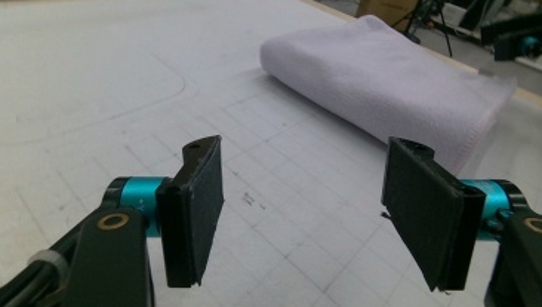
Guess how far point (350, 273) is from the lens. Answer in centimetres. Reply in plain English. The z-distance from the camera to point (350, 273) is 16.4 cm.
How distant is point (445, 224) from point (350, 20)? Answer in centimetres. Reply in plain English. The distance separating point (350, 20) and point (445, 224) is roughly 50.8 cm.
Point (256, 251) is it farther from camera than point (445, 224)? Yes
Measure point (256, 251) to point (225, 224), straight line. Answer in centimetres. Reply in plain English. As the crow flies, point (256, 251) to point (225, 224) is 2.2 cm.
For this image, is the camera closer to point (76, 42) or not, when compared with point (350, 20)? Yes
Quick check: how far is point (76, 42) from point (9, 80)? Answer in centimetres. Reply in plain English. The actual distance between point (76, 42) and point (9, 80) is close to 8.1 cm.
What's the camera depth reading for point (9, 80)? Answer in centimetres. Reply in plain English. Point (9, 80) is at a depth of 23.2 cm.
